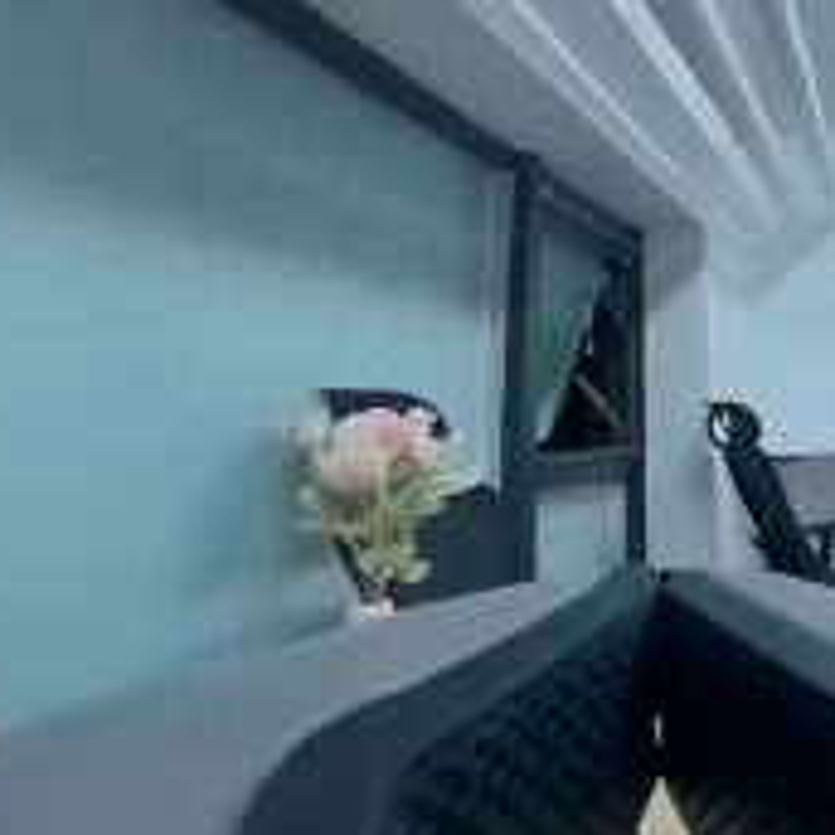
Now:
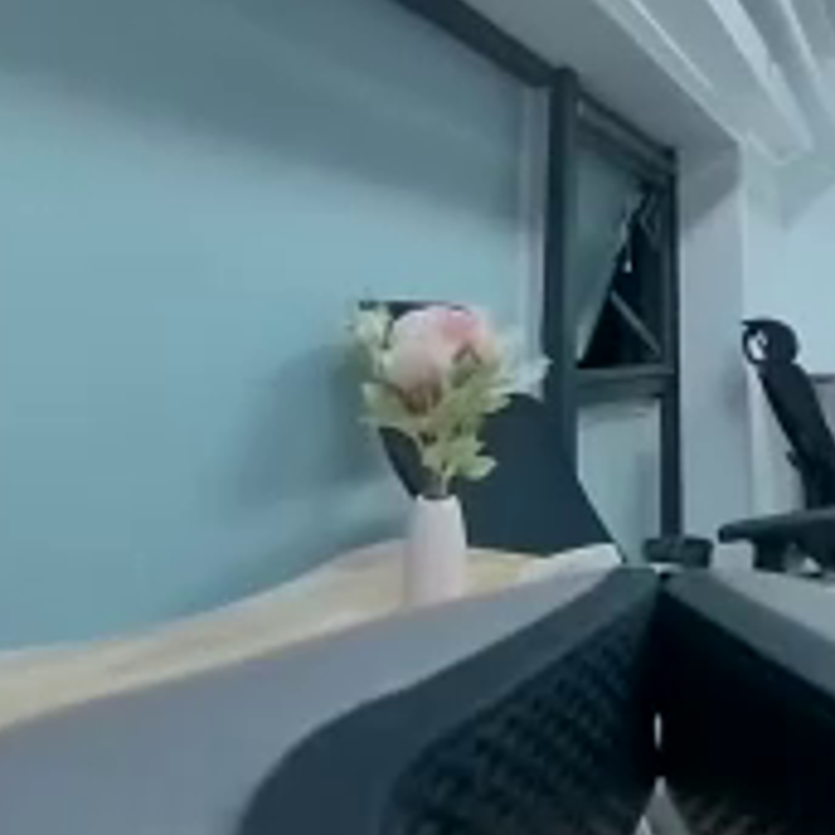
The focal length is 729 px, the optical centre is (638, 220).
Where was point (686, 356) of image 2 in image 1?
[651, 437]
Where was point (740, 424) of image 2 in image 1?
[704, 506]
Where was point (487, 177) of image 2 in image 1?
[450, 260]
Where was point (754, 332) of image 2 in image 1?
[718, 414]
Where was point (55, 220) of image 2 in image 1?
[12, 306]
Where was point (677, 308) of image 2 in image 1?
[641, 388]
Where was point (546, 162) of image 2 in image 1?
[509, 245]
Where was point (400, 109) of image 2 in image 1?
[360, 195]
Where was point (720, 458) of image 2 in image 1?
[685, 541]
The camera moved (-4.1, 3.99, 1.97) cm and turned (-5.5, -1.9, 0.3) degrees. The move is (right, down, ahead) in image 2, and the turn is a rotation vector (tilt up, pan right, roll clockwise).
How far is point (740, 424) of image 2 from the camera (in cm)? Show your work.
Match in image 1: (704, 506)
Lens distortion: too large to triangulate
Depth ≈ 263.9 cm
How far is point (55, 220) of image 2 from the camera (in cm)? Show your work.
Match in image 1: (12, 306)
Lens distortion: too large to triangulate
Depth ≈ 82.3 cm
